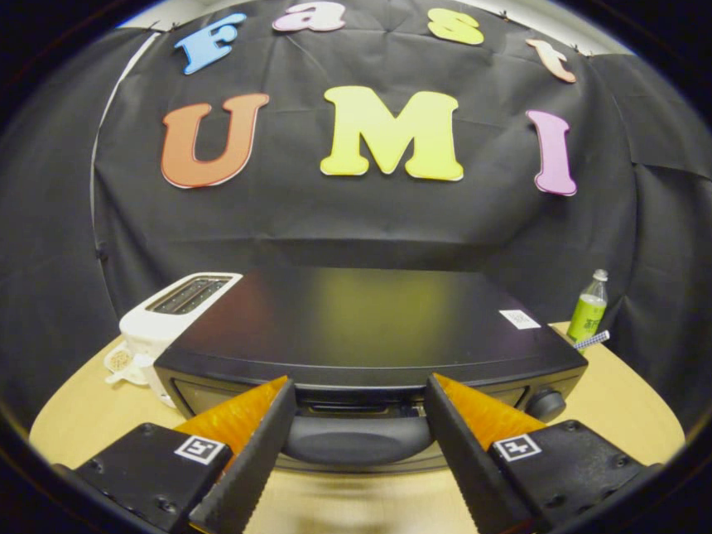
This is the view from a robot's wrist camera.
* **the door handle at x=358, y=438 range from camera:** 0.114 m
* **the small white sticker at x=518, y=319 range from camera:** 0.210 m
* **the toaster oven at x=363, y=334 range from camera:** 0.194 m
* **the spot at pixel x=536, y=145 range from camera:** 0.560 m
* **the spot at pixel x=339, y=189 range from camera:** 0.603 m
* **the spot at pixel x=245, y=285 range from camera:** 0.281 m
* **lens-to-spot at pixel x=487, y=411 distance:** 0.091 m
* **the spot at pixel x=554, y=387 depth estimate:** 0.145 m
